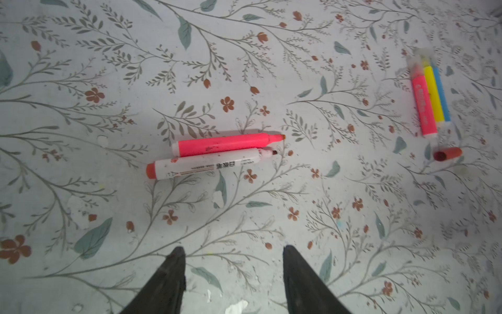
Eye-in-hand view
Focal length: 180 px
Q1. Starting from the centre of the picture, which direction leads toward the red cap seen at (150, 167), right or left?
A1. Left

Q2. Suppose the red cap seen at (150, 167) and a cup placed at the exact middle of the image trade positions. Which way does the red cap seen at (150, 167) travel, right or left?
A2. Right

